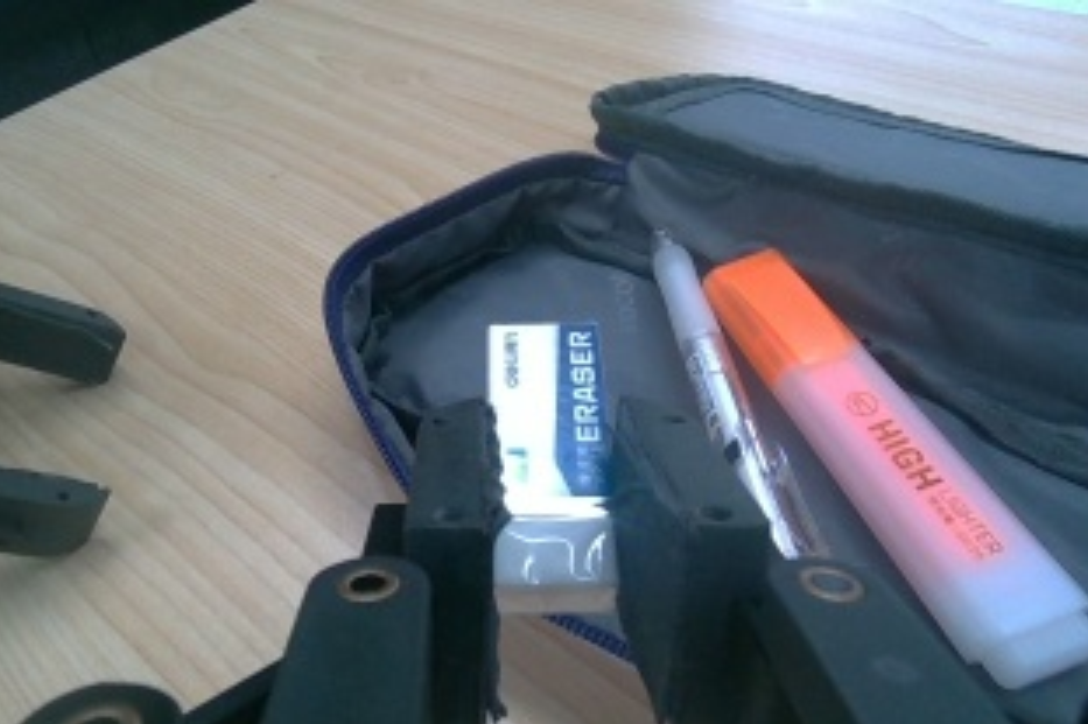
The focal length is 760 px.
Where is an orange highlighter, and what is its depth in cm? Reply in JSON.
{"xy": [876, 435], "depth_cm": 17.2}
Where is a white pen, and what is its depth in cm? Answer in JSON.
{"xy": [708, 368], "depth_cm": 19.1}
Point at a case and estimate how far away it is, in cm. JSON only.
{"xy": [935, 225], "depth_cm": 19.6}
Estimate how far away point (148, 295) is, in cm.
27.9
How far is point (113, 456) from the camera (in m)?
0.228
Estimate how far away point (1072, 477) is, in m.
0.177
